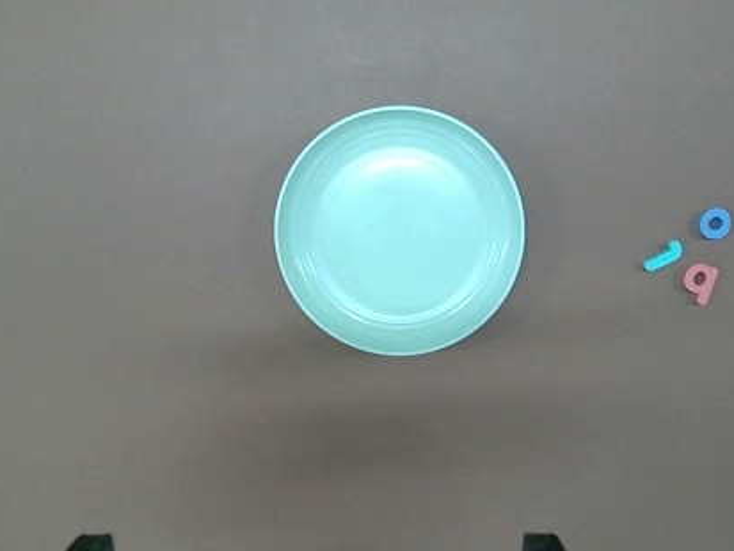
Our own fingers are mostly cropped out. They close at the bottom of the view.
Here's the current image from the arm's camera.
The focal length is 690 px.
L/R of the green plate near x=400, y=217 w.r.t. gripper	right
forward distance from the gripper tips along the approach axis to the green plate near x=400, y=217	40.7 centimetres
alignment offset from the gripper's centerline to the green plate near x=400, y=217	right: 3.9 centimetres, up: 8.5 centimetres
